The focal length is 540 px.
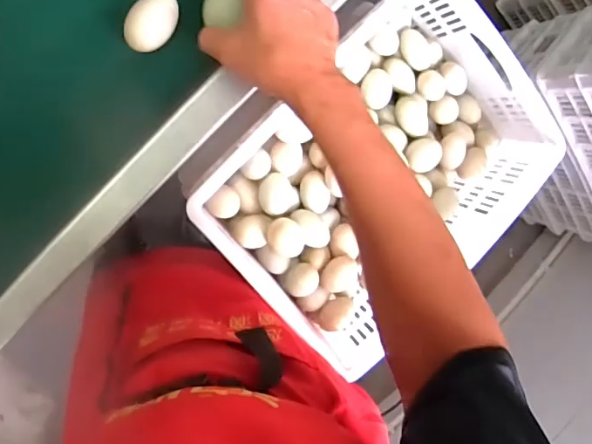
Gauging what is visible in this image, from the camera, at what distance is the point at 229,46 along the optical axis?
1.429 feet

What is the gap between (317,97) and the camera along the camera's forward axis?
1.342 feet

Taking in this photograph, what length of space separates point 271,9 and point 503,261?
4.301 ft

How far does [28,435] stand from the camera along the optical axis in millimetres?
1368

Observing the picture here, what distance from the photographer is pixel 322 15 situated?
424 millimetres

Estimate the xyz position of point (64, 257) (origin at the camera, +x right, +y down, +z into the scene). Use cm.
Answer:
(-21.7, 3.2, 47.0)

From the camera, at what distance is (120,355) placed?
1.715ft

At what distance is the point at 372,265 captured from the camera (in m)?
0.414

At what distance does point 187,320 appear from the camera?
0.577m

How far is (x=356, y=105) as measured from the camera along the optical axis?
1.362 feet

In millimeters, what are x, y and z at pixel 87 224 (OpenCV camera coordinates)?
(-192, 1, 470)

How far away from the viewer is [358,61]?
728mm

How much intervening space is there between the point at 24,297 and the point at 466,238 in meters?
0.570

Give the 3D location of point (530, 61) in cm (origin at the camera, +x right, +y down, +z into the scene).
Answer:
(54.0, -34.4, 106.4)
